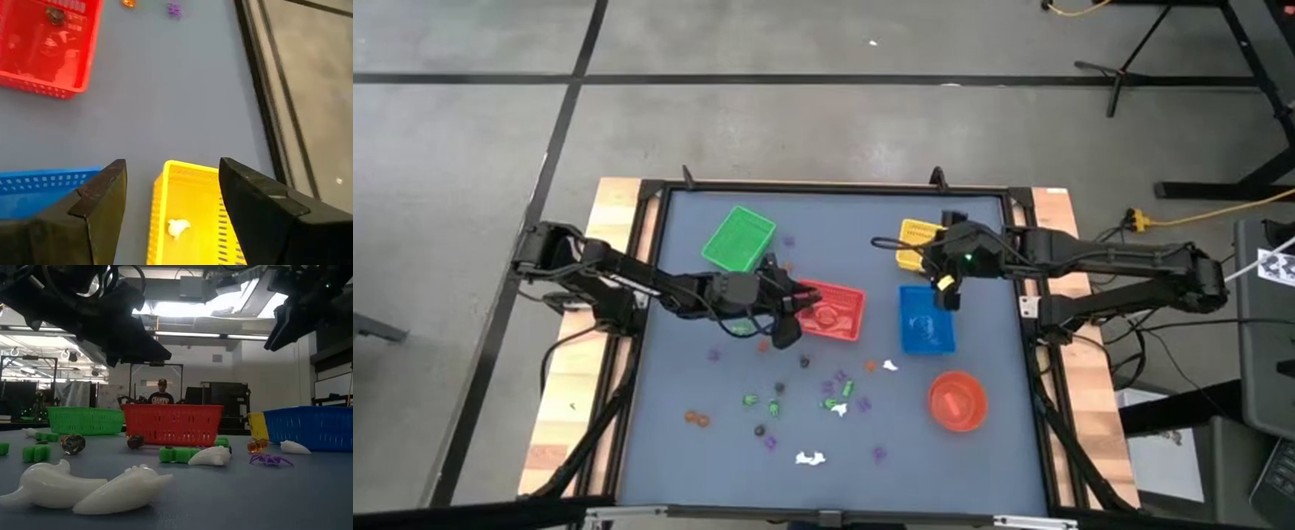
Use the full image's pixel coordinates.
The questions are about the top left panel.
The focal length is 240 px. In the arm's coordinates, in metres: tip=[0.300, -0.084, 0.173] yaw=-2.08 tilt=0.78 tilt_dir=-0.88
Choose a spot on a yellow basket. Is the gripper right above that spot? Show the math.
Yellow basket: pixel (198, 213)
Where the gripper would land: (104, 199)
Offset right in the picture: about 0.121 m
Offset up in the picture: about -0.013 m
Picture right, in the arm's axes = (cos(yaw), sin(yaw)) = (cos(-2.08), sin(-2.08)) = (-0.487, -0.873)
Picture up, in the arm's axes = (-sin(yaw), cos(yaw)) = (0.873, -0.487)
Move = offset right * picture right + offset up * picture up = 0.121 * (-0.487, -0.873) + (-0.013) * (0.873, -0.487) = (-0.070, -0.099) m
Goal = tip + move = (0.300, -0.084) + (-0.070, -0.099) = (0.230, -0.183) m
Length of the move = sqrt((-0.070)^2 + (-0.099)^2) = 0.121 m
Lined up (within 0.02 m)? 0.121 >= 0.02, so no
